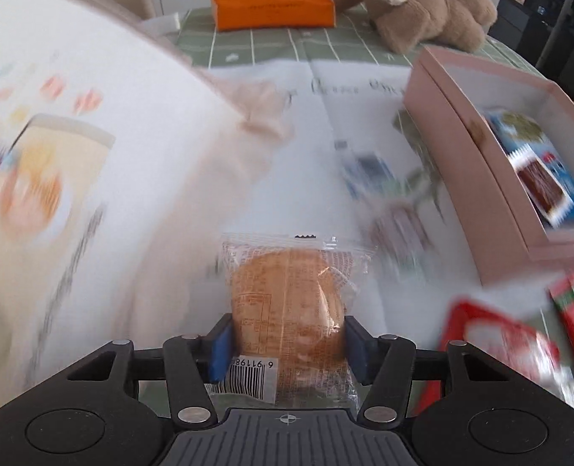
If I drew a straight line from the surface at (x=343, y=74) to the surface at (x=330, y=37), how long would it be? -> Around 9.3 centimetres.
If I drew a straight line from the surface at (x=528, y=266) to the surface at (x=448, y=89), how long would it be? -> Around 13.8 centimetres.
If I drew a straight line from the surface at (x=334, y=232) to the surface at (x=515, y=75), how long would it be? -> Around 26.4 centimetres.
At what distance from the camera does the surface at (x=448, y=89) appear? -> Maybe 19.6 centimetres.
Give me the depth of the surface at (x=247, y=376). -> That's 11.1 centimetres.
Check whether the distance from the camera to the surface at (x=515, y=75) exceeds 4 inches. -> yes
